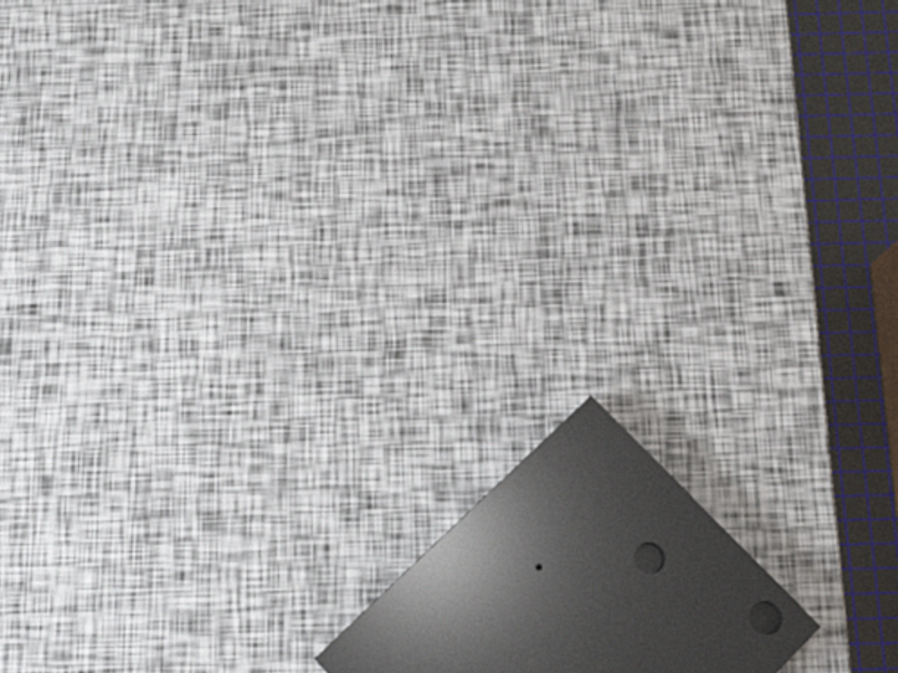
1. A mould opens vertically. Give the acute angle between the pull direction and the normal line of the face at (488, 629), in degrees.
0
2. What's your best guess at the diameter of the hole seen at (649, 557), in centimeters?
2
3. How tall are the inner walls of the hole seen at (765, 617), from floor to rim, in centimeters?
1
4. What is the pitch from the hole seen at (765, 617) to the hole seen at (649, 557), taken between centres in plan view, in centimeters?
7
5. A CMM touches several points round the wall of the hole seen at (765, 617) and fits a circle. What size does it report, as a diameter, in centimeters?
2
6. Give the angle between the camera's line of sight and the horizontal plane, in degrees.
76
